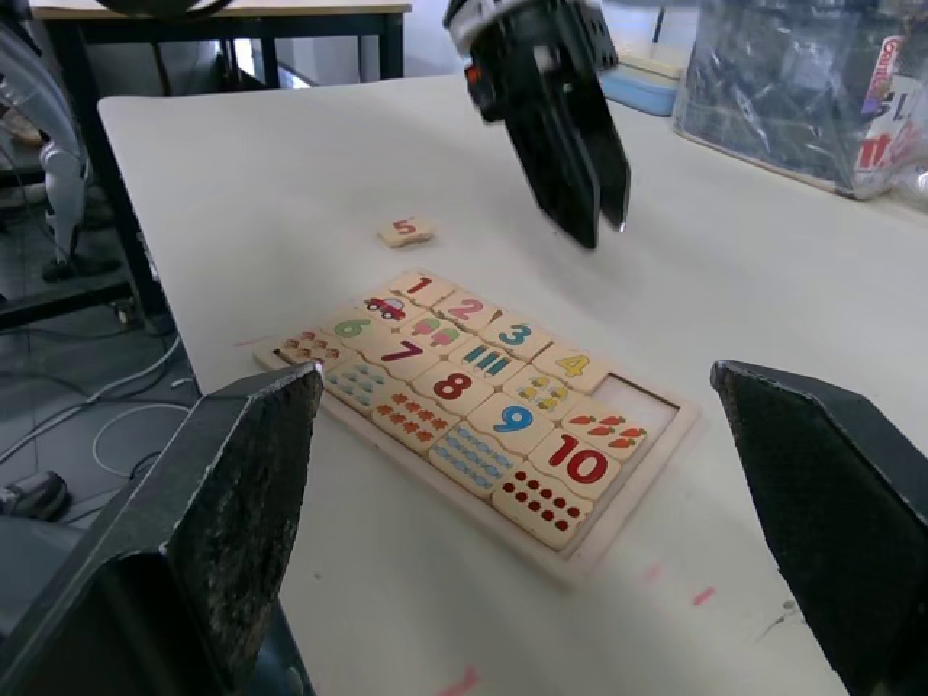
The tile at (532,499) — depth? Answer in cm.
24.0

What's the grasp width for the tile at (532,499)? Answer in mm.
35

